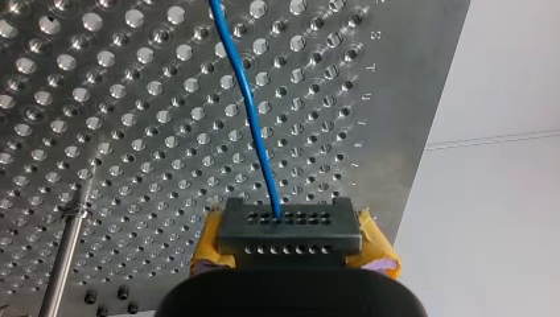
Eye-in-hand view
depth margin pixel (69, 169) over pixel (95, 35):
6.0 cm
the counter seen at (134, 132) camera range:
24.4 cm
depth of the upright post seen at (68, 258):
26.4 cm
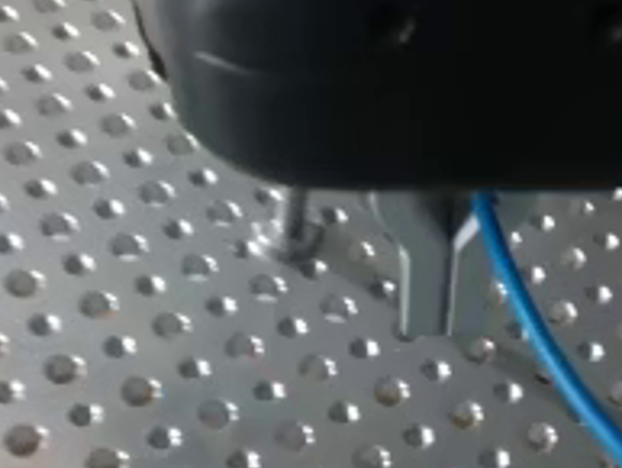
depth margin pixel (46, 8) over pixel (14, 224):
5.5 cm
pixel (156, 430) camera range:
24.2 cm
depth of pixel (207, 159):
29.3 cm
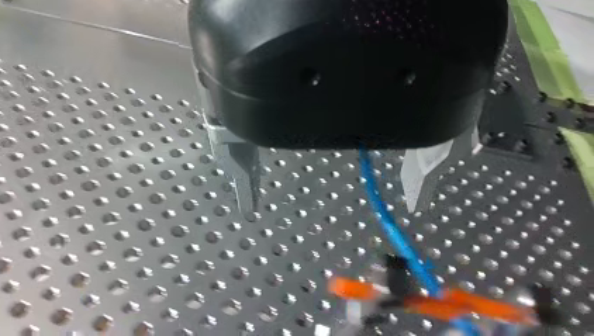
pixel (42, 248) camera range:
23.2 cm
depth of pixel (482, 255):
28.3 cm
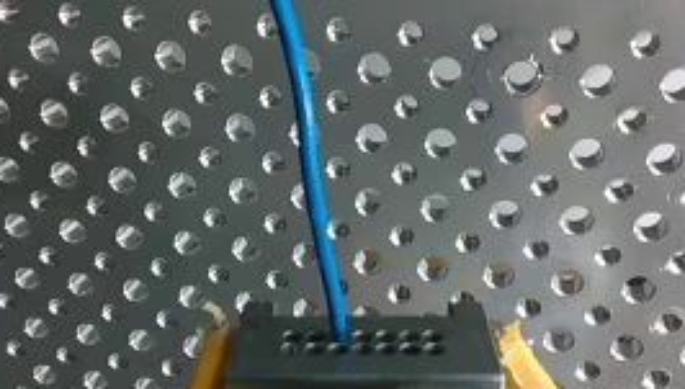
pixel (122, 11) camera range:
22.8 cm
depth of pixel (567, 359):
23.9 cm
